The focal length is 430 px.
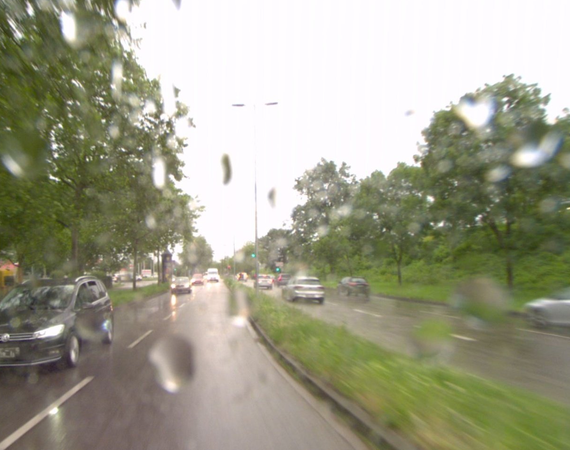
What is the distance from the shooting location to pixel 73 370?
262 inches

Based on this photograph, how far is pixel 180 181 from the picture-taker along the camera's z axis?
71.7 ft

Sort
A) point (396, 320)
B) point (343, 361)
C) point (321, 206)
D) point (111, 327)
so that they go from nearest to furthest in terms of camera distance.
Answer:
point (343, 361) < point (111, 327) < point (396, 320) < point (321, 206)

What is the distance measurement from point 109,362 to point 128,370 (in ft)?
3.71

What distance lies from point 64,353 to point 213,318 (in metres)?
10.1

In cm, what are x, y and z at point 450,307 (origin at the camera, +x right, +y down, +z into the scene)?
(819, 446, 2462)

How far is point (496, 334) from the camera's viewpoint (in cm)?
1411

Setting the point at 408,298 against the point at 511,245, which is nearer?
the point at 511,245

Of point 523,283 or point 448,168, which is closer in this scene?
point 448,168

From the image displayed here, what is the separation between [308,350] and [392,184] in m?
34.0

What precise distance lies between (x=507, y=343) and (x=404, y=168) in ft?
99.7

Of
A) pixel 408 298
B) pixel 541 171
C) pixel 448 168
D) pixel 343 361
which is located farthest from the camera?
pixel 408 298

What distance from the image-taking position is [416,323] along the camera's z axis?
16.3 metres

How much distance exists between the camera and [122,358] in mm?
8171

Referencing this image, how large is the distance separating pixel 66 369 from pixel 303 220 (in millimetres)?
69342

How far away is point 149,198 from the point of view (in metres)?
23.8

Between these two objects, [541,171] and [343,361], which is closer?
[343,361]

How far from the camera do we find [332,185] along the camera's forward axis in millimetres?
78681

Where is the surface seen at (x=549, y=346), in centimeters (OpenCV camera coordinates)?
(617, 306, 1194)

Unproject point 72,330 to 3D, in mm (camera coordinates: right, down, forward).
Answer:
(-3730, 1819, 6743)

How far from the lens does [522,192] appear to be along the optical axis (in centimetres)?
2941

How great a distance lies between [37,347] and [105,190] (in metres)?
17.8

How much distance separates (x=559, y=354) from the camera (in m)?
10.8
